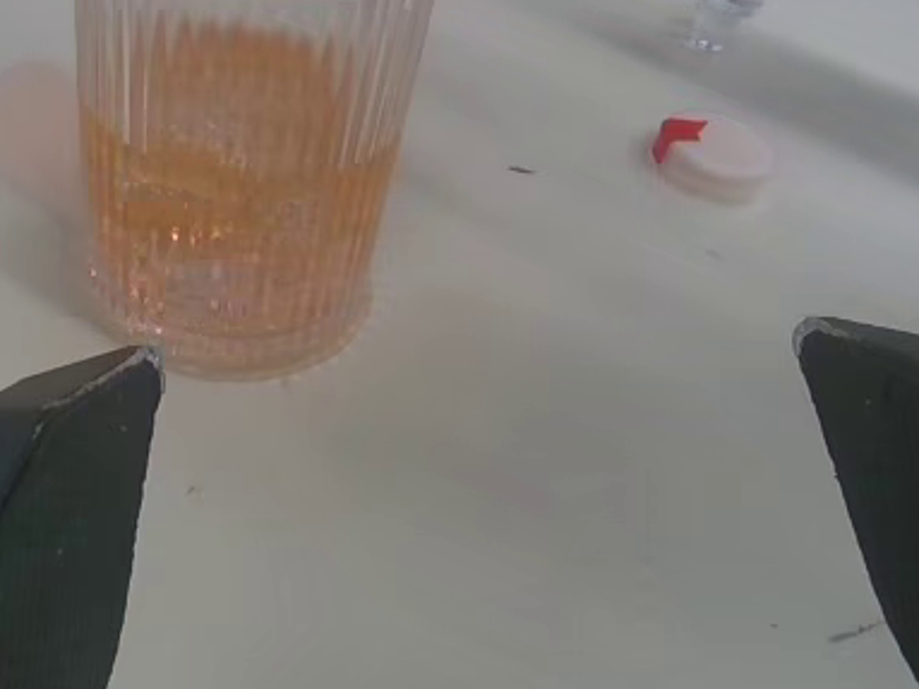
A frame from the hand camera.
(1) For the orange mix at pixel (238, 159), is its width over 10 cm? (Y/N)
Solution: N.
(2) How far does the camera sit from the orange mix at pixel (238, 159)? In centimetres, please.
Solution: 18 cm.
